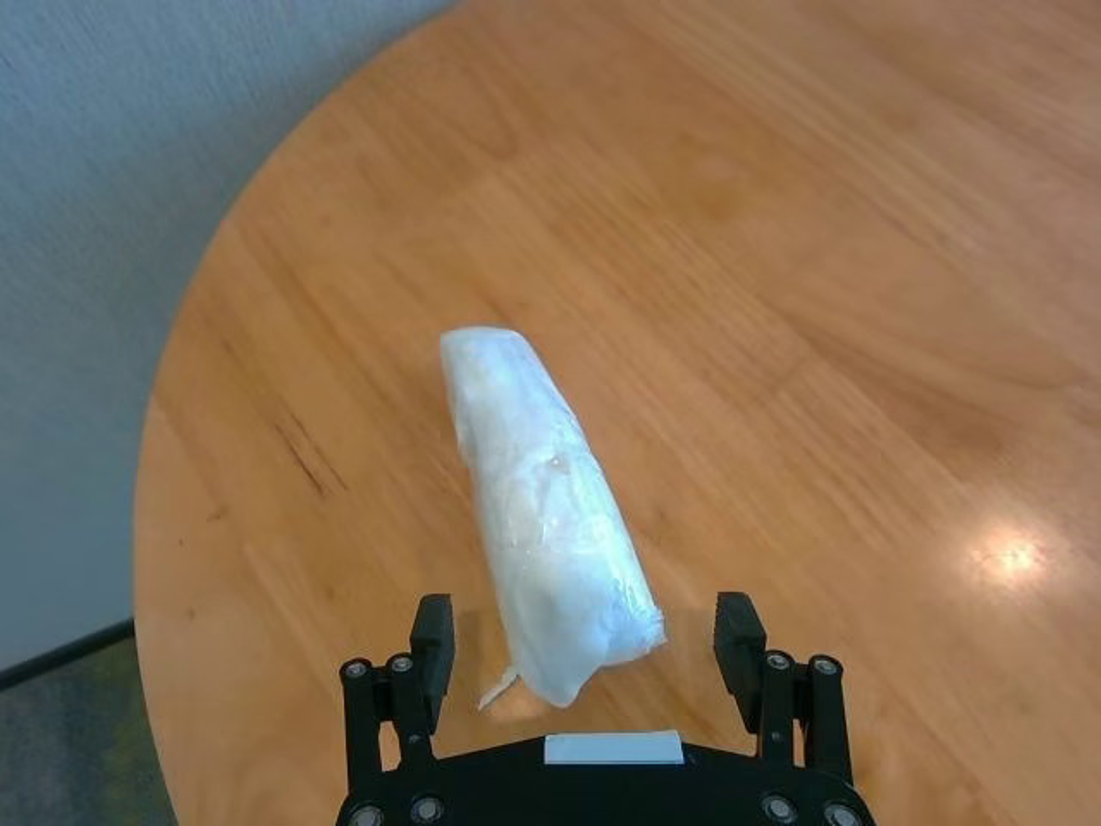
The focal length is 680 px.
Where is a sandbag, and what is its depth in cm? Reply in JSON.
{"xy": [544, 499], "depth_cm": 20.8}
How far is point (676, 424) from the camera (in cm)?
26.7
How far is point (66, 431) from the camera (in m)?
0.565
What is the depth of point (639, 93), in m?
0.344
